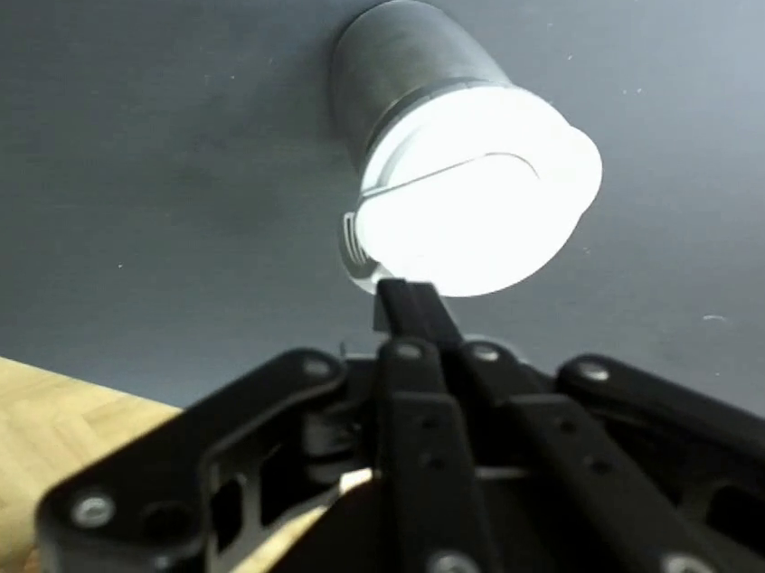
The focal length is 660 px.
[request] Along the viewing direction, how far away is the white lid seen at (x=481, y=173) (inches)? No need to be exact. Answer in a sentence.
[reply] Relative to the camera, the white lid seen at (x=481, y=173) sits at a depth of 10 in.
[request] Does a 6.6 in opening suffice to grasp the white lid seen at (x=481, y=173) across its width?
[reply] Yes
